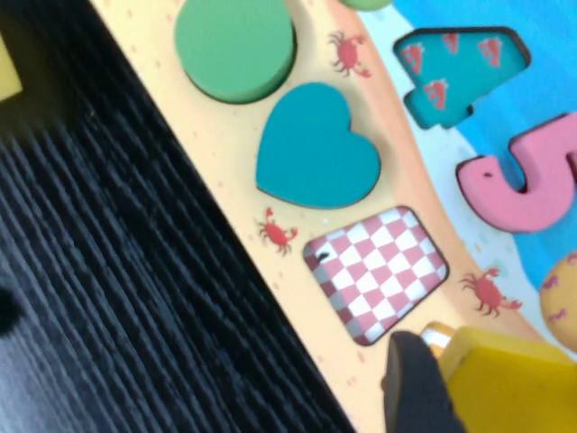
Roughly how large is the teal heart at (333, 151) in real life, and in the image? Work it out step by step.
True size ≈ 3.6 cm
Opposite edges: (264, 129), (380, 166)
Size in pixels = √((380 − 264)² + (166 − 129)²) = 122 px
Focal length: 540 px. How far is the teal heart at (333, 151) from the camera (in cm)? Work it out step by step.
Depth = focal length × true size / size in pixels = 540 × 3.6 / 122 = 15.9 cm
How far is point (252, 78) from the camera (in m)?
0.162
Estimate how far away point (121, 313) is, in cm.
16.3
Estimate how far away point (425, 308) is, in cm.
16.0
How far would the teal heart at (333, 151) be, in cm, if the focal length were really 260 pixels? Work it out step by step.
Depth = focal length × true size / size in pixels = 260 × 3.6 / 122 = 7.7 cm
